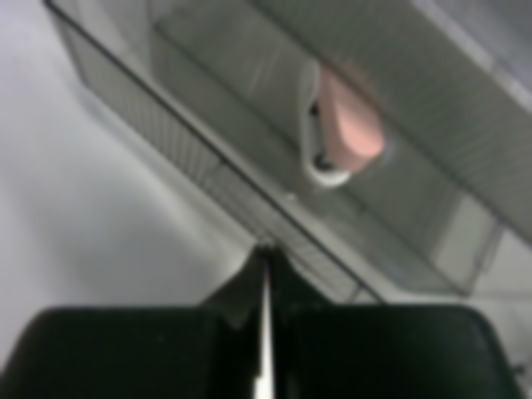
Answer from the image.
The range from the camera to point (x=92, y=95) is 21.2 cm.
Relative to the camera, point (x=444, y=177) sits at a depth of 13.9 cm.
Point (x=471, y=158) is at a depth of 12.2 cm.
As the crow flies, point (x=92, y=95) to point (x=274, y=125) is 12.6 cm.
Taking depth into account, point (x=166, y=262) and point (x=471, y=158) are 17.1 cm apart.
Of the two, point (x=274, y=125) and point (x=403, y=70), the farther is point (x=274, y=125).
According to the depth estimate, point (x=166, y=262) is 20.3 cm from the camera.
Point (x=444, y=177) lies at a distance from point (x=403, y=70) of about 5.2 cm.
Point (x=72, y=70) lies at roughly 21.2 cm from the camera.
